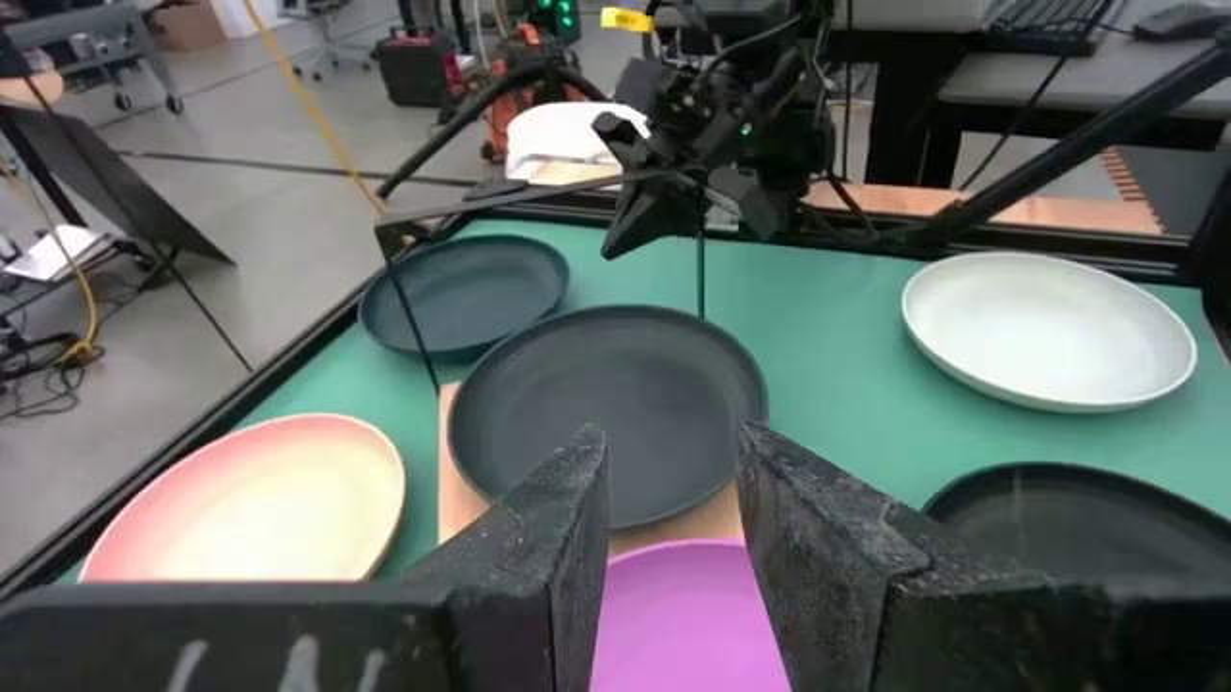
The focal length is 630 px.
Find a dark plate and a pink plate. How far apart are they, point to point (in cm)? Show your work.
Dark plate: at (629, 368), depth: about 42.8 cm
Pink plate: at (276, 508), depth: about 42.3 cm
Difference across the image: about 26.0 cm
Depth difference = 42.8 - 42.3 = 0.5 cm
Straight-line distance = sqrt(difference across the image^2 + depth difference^2) = sqrt(26.0^2 + 0.5^2) = 26.0 cm
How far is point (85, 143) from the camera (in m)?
2.03
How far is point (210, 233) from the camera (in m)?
2.75
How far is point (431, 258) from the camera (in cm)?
64.4
